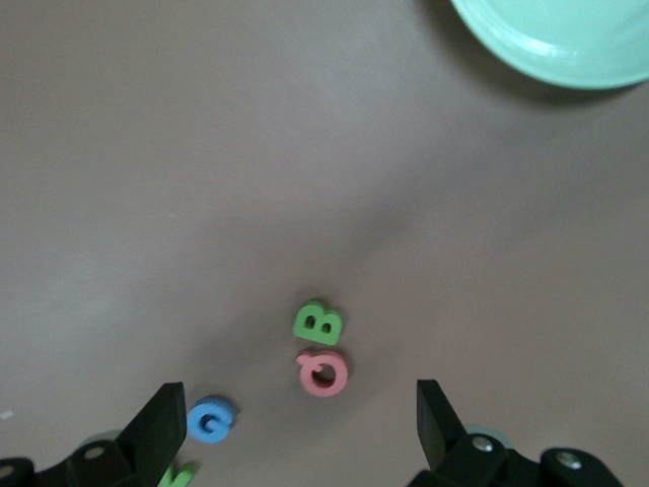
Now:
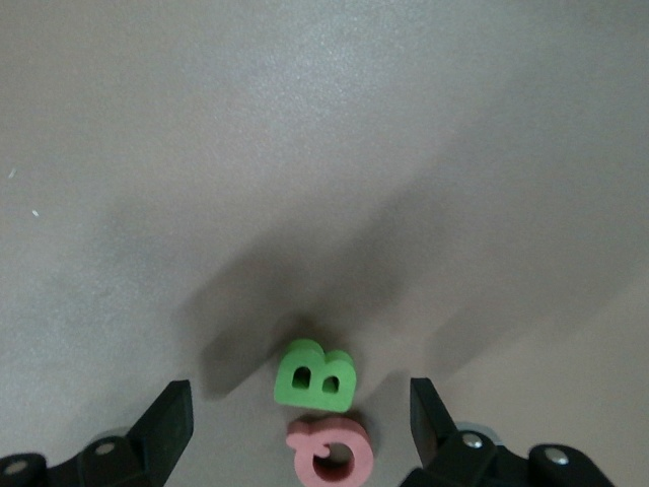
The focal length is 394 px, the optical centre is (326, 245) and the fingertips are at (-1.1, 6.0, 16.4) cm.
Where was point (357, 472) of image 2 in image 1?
[337, 383]
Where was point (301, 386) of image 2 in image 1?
[309, 327]
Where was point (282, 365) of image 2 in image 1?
[299, 314]
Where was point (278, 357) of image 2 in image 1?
[297, 310]
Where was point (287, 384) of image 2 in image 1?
[301, 325]
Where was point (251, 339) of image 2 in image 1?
[283, 297]
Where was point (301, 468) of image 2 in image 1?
[304, 377]
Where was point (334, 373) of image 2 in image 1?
[328, 321]
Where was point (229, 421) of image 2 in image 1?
[265, 345]
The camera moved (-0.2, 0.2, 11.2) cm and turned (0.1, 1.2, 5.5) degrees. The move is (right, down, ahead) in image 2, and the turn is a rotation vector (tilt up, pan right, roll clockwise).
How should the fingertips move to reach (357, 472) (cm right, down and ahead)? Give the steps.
In image 1: (337, 383)
Lens distortion: small
With the camera's turn undone = (337, 383) rotated by (-0.1, -1.2, -5.5) degrees = (342, 382)
Disparity in y = 382 - 472 = -90 px
Pixels from centre = 382 - 245 = 137 px
Depth = (focal length * move down - pixels from centre * move ahead) / disparity = (394 * 0.2 - 137 * 11.2) / (-90) = (78.8 - 1534.4) / (-90) = -1455.6 / (-90) = 16.2 cm
Right of the camera = (x - centre x) * depth / focal length = (357 - 326) * 16.2 / 394 = 1.3 cm
Down from the camera = (y - centre y) * depth / focal length = (472 - 245) * 16.2 / 394 = 9.3 cm
From the fingertips = (right, down, depth) - fingertips = (1.3, 9.3, 16.2) - (-1.1, 6.0, 16.4) = (2.4, 3.3, -0.2) cm
Would closing now pinch that exact spot? no
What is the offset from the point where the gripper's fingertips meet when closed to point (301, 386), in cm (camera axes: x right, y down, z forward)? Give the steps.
In image 1: (309, 327)
Lens distortion: small
With the camera's turn undone = (309, 327) rotated by (-0.1, -1.2, -5.5) degrees = (309, 329)
Disparity in y = 329 - 386 = -57 px
Pixels from centre = 329 - 245 = 84 px
Depth = (focal length * move down - pixels from centre * move ahead) / disparity = (394 * 0.2 - 84 * 11.2) / (-57) = (78.8 - 940.8) / (-57) = -862 / (-57) = 15.1 cm
Right of the camera = (x - centre x) * depth / focal length = (301 - 326) * 15.1 / 394 = -1.0 cm
Down from the camera = (y - centre y) * depth / focal length = (386 - 245) * 15.1 / 394 = 5.4 cm
From the fingertips = (right, down, depth) - fingertips = (-1.0, 5.4, 15.1) - (-1.1, 6.0, 16.4) = (0.1, -0.6, -1.3) cm
Would closing now pinch that exact spot? yes
